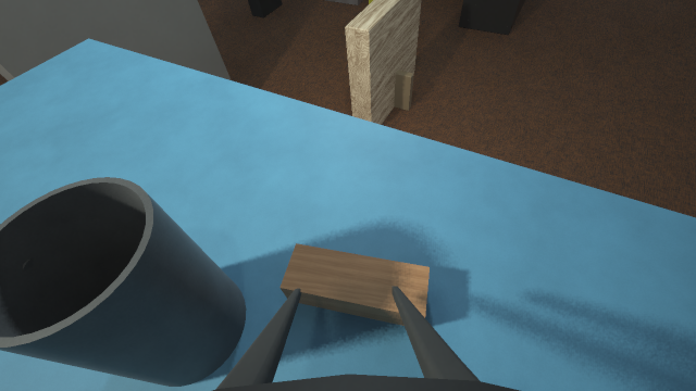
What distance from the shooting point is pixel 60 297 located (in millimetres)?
150

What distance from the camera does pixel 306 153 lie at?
0.945ft

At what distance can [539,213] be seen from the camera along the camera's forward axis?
231 mm

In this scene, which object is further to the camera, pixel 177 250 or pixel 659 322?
pixel 659 322

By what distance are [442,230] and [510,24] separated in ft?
7.980

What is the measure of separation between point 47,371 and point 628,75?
8.293 feet

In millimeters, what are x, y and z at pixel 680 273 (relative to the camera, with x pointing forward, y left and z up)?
(198, -208, -49)

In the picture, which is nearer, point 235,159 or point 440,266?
point 440,266

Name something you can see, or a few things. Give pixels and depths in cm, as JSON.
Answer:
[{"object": "block", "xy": [353, 282], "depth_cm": 18.6}, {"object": "mug", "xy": [140, 313], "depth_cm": 12.0}]

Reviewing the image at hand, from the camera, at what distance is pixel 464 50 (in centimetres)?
209.1

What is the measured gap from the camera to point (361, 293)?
182mm

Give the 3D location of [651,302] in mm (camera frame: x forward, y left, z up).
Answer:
(189, -182, -64)

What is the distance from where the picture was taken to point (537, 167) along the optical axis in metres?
1.454

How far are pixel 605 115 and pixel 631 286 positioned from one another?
1.888m

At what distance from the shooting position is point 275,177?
0.274 m

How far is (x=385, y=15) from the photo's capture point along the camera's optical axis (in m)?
1.292

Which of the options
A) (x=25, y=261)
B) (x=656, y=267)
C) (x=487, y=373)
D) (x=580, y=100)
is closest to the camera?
(x=25, y=261)

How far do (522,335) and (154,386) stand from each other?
0.216 m
